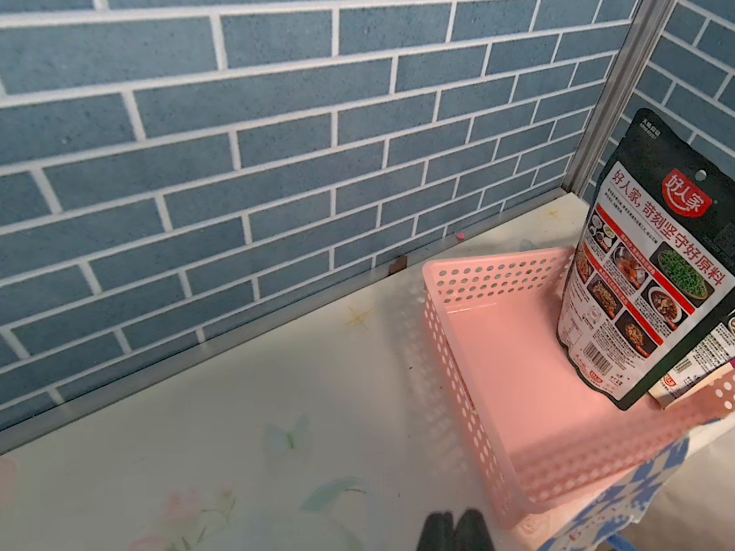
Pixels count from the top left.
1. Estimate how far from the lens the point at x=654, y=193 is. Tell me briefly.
Depth: 359 mm.
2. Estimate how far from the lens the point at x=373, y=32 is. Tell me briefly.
Depth: 377 mm.
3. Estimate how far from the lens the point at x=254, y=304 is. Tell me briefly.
Depth: 516 mm.
